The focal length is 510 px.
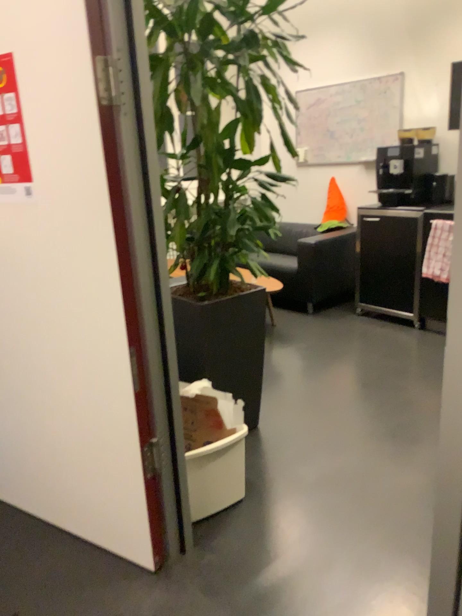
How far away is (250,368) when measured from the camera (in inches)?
97.8

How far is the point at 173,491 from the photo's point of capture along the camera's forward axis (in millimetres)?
1757

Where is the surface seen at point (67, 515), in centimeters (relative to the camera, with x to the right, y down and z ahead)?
(-62, 81, 192)

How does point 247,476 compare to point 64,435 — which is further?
point 247,476

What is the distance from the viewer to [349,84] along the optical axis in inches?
178

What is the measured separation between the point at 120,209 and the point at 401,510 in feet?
5.07

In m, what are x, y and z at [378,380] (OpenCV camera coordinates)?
(0.89, 0.48, 3.06)

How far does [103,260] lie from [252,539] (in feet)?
3.76

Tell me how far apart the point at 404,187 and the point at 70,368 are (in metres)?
3.14

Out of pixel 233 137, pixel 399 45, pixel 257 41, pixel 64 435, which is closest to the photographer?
pixel 64 435

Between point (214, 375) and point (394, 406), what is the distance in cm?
106

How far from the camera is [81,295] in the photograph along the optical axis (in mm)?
1550

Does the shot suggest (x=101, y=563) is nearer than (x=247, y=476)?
Yes

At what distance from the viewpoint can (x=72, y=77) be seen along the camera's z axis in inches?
52.6

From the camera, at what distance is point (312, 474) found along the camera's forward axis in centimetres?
220

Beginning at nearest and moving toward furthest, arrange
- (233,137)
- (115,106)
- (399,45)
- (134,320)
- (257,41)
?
(115,106) → (134,320) → (257,41) → (233,137) → (399,45)

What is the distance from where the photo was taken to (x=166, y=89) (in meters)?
2.12

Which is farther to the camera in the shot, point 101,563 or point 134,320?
point 101,563

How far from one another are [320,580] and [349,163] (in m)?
3.86

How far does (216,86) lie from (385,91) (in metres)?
2.72

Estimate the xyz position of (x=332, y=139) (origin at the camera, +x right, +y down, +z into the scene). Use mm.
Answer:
(961, -1521, 4762)

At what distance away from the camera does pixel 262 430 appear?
8.38ft

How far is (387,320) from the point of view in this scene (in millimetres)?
4086
